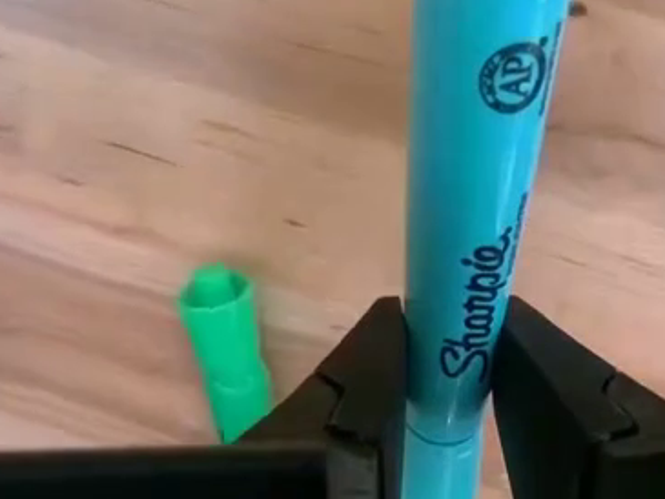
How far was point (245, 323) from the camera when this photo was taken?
15.8 cm

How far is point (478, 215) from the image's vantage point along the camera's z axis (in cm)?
7.1

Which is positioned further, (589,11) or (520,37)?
(589,11)

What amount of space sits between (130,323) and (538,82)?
5.51 inches

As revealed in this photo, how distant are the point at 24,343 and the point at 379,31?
0.439 ft

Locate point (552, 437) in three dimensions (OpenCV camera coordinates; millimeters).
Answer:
(26, 22, 68)

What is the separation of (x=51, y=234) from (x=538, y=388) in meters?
0.135

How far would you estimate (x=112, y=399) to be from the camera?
18.5 cm

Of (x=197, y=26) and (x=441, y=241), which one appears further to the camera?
(x=197, y=26)

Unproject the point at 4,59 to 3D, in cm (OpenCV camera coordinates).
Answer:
(-7.6, -4.4, 14.3)

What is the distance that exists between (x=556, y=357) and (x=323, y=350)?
96 mm

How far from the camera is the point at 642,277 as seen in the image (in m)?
0.144

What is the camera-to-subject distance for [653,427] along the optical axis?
59 mm

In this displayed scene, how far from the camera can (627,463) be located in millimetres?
51

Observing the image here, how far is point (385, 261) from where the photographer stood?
152 millimetres

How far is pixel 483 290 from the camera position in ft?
0.256

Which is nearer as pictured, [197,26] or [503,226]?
[503,226]

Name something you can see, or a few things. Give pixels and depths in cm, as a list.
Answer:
- teal marker (485, 181): 6.8 cm
